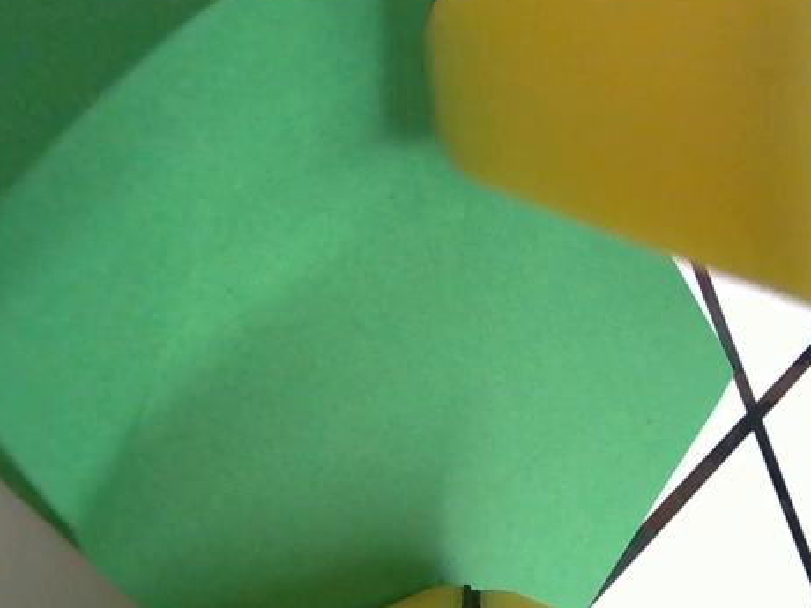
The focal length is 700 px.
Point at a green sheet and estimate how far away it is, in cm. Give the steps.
Location: (305, 378)
Opposite edges: (128, 75), (555, 605)
Span in the image = sqrt((555 - 128)^2 + (605 - 75)^2) = 681 px
Real span: about 9.2 cm
Depth = focal length * real span / span in the image = 700 * 9.2 / 681 = 9.5 cm
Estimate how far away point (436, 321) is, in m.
0.099
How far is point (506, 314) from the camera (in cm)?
10.6
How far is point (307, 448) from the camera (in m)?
0.087
